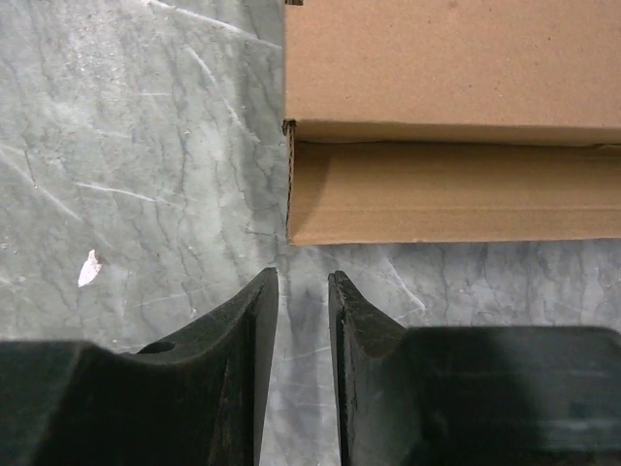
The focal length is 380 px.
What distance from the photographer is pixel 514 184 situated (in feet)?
0.473

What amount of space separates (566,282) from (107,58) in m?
0.225

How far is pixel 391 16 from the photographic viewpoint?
10.5cm

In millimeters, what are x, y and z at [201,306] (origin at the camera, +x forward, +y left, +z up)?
(167, 51, -33)

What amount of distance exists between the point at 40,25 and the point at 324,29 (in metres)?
0.118

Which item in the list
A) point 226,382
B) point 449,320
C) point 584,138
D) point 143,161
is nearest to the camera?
point 226,382

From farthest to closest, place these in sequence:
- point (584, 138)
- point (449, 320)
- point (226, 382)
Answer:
point (449, 320), point (584, 138), point (226, 382)

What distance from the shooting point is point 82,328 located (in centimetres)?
16.4

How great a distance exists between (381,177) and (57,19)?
13.8cm

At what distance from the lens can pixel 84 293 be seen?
162mm

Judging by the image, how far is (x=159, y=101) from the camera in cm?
15.3

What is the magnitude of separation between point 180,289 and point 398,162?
0.106 m

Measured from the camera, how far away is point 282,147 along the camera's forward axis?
16.0 cm

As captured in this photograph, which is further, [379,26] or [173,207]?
[173,207]

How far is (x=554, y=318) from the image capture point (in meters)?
0.184

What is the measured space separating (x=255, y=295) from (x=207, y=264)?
61 mm

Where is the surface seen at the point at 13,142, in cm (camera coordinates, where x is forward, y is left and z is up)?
(15.0, 12.1, 3.5)

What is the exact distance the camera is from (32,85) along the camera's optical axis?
0.484 feet

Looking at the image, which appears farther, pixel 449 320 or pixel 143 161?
pixel 449 320

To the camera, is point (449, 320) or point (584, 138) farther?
point (449, 320)

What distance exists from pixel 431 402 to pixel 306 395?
157 millimetres

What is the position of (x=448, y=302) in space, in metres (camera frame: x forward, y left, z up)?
(0.178, -0.061, -0.034)

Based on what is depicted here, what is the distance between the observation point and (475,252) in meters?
0.175
